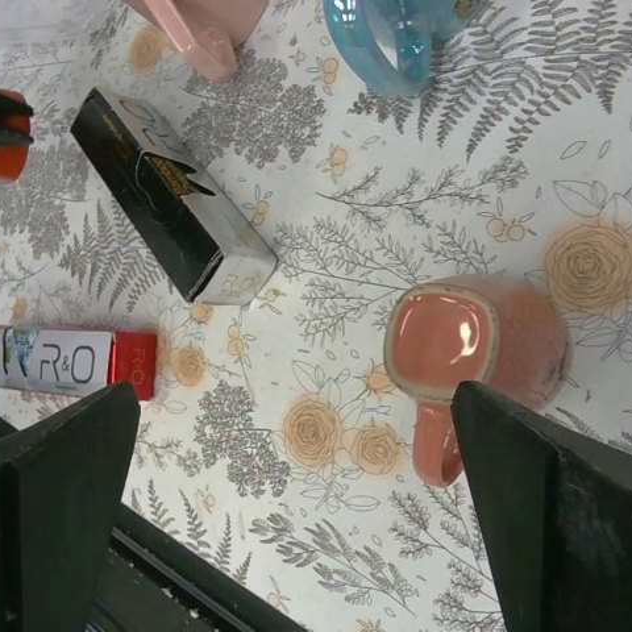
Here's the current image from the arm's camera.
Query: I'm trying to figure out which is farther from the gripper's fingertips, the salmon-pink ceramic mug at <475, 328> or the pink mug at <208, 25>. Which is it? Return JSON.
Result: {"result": "pink mug"}
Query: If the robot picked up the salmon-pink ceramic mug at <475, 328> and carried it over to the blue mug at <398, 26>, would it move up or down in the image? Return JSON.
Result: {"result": "up"}
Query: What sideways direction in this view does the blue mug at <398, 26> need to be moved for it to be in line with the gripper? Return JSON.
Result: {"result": "left"}
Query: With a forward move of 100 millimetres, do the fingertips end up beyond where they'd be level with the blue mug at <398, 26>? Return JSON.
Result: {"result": false}
